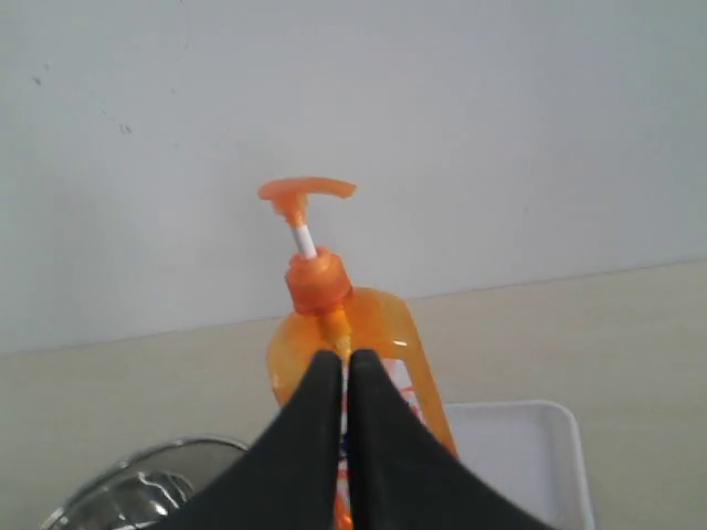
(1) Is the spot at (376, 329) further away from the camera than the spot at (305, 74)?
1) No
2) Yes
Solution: 1) No
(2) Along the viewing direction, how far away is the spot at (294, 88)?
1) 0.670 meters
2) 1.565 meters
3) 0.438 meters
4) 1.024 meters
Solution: 1) 0.670 meters
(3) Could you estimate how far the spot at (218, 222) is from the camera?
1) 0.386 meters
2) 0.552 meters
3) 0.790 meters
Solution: 3) 0.790 meters
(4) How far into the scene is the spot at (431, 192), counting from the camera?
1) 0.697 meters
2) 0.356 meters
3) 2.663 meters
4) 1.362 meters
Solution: 1) 0.697 meters
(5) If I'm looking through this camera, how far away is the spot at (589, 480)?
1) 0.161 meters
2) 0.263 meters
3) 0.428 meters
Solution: 3) 0.428 meters
